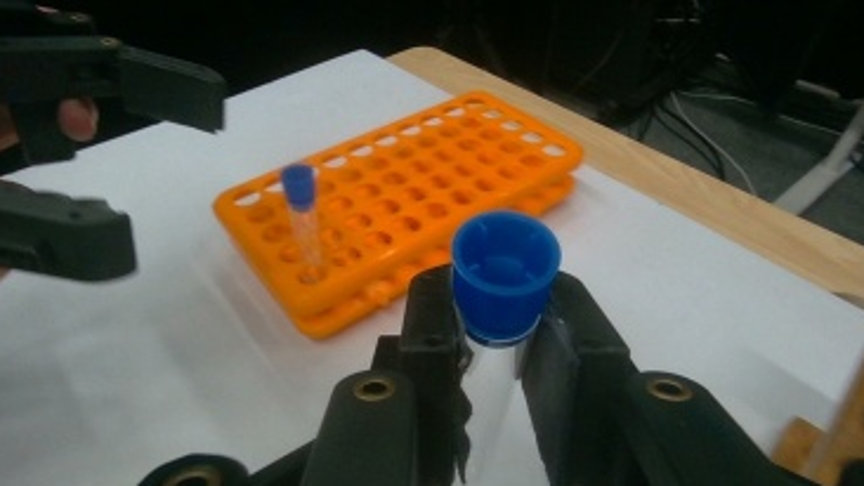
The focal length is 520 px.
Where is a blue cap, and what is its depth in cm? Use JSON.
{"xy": [506, 274], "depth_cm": 7.4}
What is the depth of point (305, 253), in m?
0.278
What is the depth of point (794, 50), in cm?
136.4
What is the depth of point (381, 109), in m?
0.514
